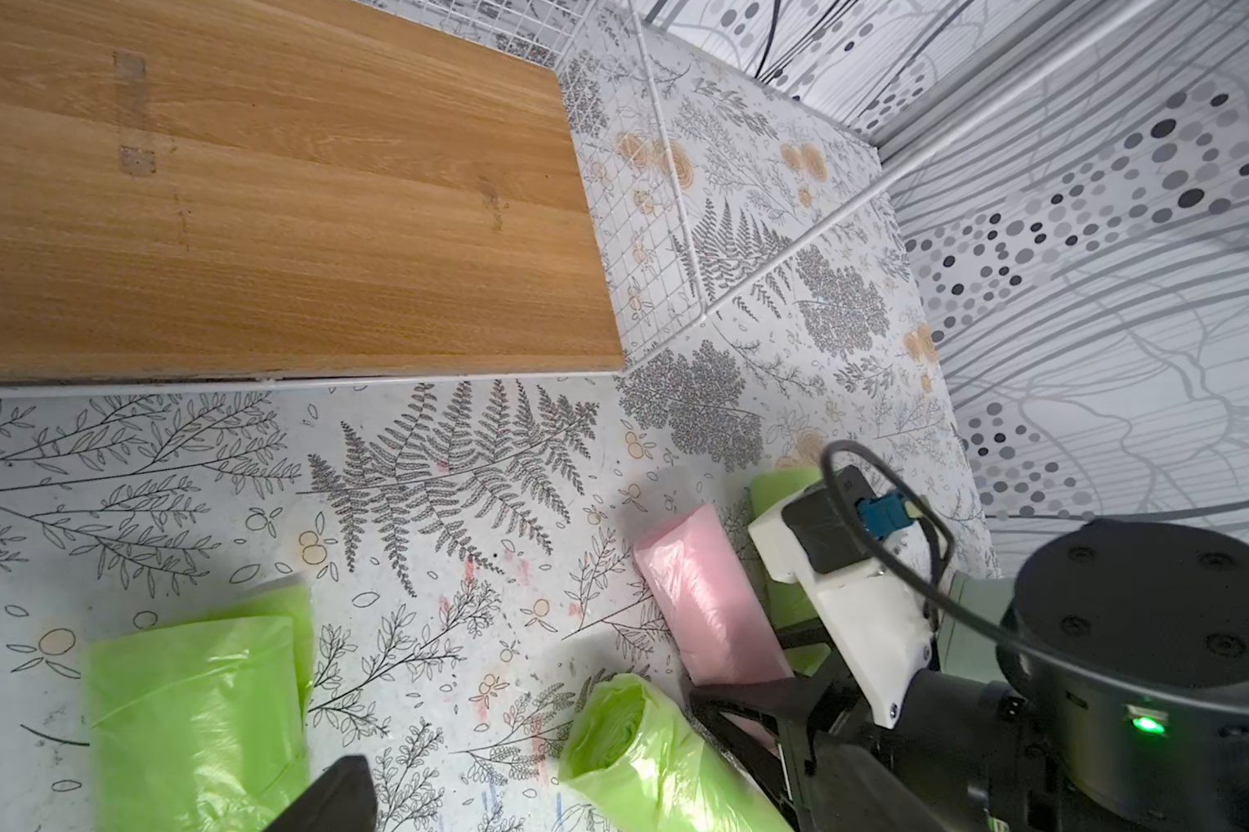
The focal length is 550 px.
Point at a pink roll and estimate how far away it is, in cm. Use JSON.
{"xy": [688, 562], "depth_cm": 29.1}
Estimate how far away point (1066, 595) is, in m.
0.158
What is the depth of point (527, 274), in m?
0.305
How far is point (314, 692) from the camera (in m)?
0.215
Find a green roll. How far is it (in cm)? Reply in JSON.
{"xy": [639, 762], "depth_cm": 23.4}
